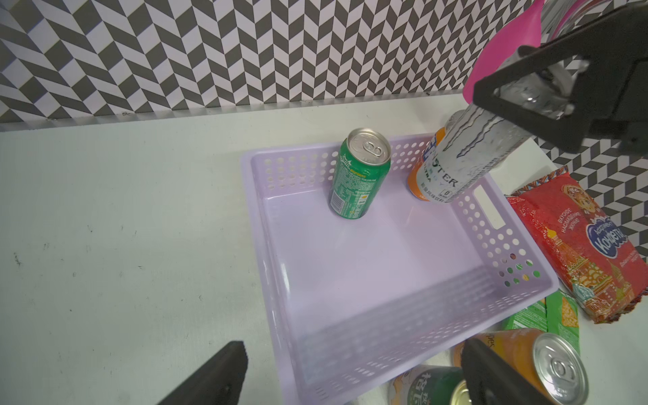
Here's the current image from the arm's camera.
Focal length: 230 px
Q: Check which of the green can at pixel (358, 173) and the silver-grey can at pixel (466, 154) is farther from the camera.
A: The green can.
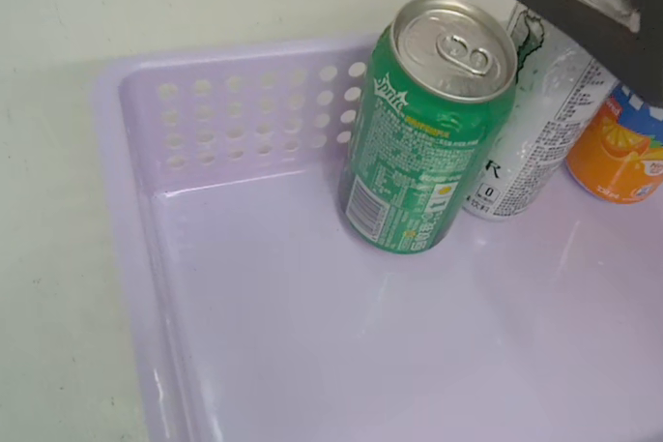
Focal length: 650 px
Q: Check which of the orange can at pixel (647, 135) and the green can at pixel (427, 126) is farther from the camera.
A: The orange can.
